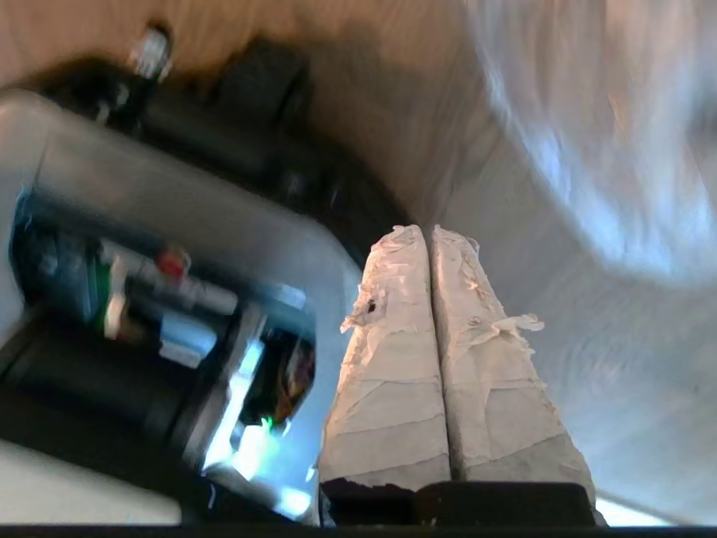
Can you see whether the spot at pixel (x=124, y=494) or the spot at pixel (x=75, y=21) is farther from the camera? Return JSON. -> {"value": "spot at pixel (x=75, y=21)"}
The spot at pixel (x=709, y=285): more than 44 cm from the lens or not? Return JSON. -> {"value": true}
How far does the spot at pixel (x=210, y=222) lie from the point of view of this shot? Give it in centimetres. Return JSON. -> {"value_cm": 40.2}
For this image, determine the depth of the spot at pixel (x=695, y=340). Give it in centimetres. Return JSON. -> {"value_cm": 69.8}
